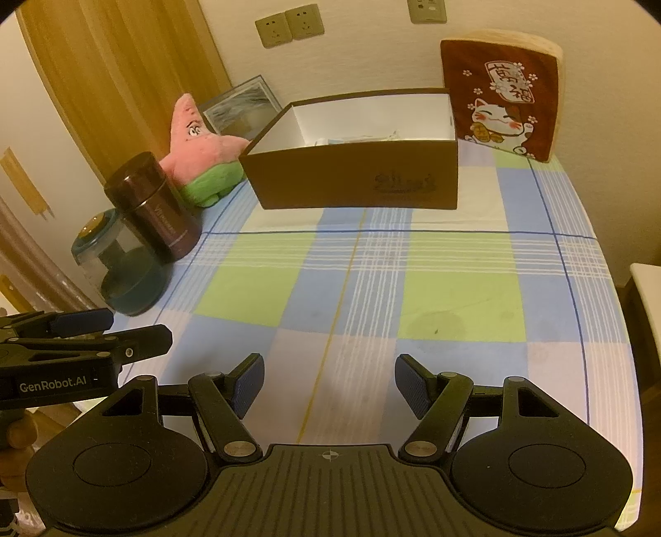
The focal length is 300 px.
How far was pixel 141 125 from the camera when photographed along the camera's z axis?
1.568 ft

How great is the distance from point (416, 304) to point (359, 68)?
2.078ft

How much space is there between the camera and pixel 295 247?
0.469m

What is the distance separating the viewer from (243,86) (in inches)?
26.20

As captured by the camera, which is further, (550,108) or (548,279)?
(550,108)

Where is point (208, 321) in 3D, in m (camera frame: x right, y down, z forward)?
(-0.173, 0.051, 0.415)

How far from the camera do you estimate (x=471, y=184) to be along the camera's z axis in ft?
1.524

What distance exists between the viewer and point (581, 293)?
11.57 inches

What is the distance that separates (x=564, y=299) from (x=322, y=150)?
15.00 inches

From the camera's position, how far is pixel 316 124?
62.6 centimetres

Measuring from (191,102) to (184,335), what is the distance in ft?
1.600

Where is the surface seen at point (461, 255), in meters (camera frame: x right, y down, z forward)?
(0.174, -0.040, 0.382)

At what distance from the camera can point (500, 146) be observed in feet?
1.637

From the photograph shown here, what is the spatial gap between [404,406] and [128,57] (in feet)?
2.498

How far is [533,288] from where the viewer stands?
12.66 inches

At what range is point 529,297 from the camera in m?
0.316

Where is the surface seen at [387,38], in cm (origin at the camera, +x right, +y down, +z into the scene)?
(13.7, -58.7, 55.0)

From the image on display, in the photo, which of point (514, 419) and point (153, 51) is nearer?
point (514, 419)

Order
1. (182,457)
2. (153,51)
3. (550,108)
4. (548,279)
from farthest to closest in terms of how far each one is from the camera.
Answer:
(153,51) > (550,108) > (548,279) > (182,457)

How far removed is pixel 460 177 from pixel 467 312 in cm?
27.8

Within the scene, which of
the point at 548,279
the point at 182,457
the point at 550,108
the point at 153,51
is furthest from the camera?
the point at 153,51

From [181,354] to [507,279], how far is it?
0.443 m

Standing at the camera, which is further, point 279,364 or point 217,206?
point 217,206
